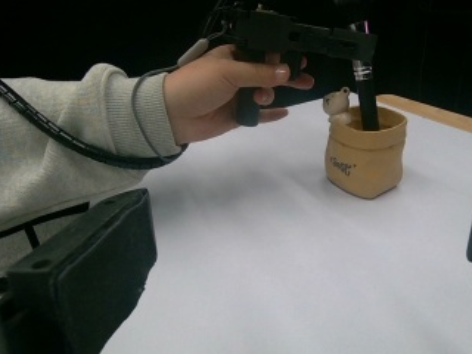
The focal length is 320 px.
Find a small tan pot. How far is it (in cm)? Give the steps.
Location: (363, 152)
Edge pixels: (327, 148), (402, 155)
Span in the image = sqrt((402 - 327)**2 + (155 - 148)**2) = 75 px
Real span ~ 7.6 cm
Distance from the camera = focal length * real span / span in the image = 320 * 7.6 / 75 = 32.4 cm
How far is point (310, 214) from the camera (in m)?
0.32
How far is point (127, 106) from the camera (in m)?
0.28
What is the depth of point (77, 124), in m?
0.28
